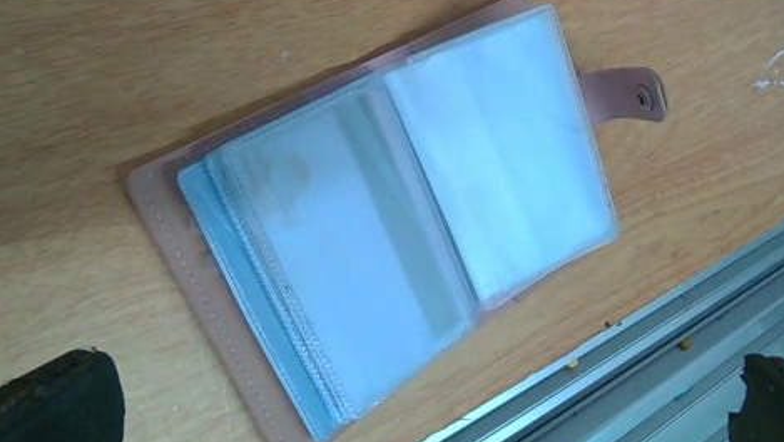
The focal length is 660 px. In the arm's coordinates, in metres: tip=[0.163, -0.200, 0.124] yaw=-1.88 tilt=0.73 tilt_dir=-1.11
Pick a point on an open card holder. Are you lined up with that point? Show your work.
Open card holder: at (393, 215)
Spot straight below the gripper: (225, 284)
Offset right in the image: about 0.053 m
Offset up in the image: about 0.019 m
Image right, in the arm's axes = (cos(yaw), sin(yaw)) = (cos(-1.88), sin(-1.88)) = (-0.304, -0.953)
Image up, in the arm's axes = (-sin(yaw), cos(yaw)) = (0.953, -0.304)
Move = offset right * image right + offset up * image up = 0.053 * (-0.304, -0.953) + 0.019 * (0.953, -0.304) = (0.002, -0.056) m
Target = tip + move = (0.163, -0.200) + (0.002, -0.056) = (0.165, -0.256) m
Length of the move = sqrt(0.002^2 + (-0.056)^2) = 0.056 m
Lined up (within 0.02 m)? 0.056 >= 0.02, so no
